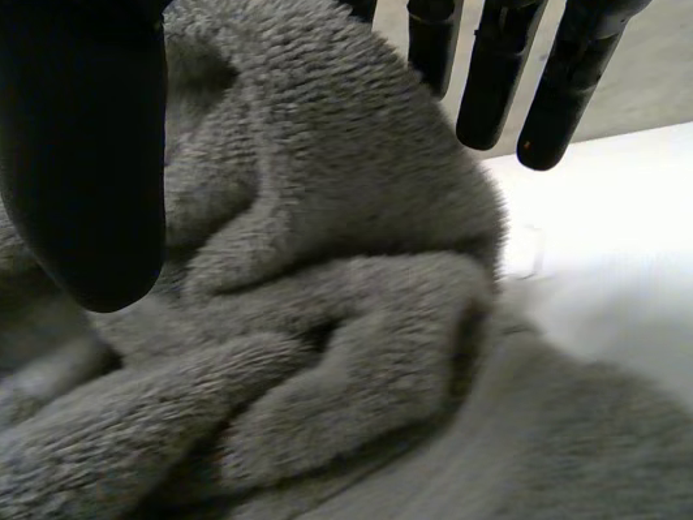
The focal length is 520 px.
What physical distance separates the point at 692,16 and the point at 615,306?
0.309 m

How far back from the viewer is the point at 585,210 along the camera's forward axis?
43.7 cm

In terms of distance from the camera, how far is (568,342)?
32.2cm

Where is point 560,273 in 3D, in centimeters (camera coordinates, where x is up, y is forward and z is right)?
(-1.0, 38.2, 15.9)

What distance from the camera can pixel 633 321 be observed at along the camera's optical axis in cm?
31.3

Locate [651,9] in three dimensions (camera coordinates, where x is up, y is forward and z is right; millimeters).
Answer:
(233, 470, 285)

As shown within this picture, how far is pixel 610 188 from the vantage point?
0.452 metres

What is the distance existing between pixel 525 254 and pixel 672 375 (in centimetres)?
16.7

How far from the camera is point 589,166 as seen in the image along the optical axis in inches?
19.77

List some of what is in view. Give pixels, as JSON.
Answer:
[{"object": "towel", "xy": [322, 326]}]

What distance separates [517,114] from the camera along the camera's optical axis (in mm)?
603

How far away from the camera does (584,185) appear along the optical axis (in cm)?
47.3

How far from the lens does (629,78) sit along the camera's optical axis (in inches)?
19.90

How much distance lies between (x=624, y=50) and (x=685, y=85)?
0.216 feet
